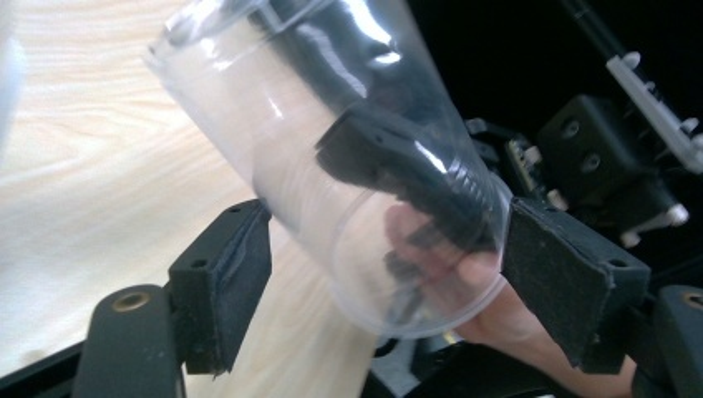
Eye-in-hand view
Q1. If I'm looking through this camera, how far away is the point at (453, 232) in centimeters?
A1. 12.7 centimeters

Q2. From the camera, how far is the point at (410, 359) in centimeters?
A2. 126.5 centimeters

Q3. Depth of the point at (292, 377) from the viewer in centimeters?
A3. 22.2 centimeters

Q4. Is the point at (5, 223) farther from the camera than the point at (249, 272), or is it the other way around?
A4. the point at (5, 223)

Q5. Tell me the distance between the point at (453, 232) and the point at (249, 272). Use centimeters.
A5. 7.3 centimeters

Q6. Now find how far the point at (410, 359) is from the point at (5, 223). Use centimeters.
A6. 128.4 centimeters

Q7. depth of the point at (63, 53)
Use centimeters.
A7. 24.1 centimeters

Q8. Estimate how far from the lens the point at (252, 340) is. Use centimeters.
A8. 21.8 centimeters

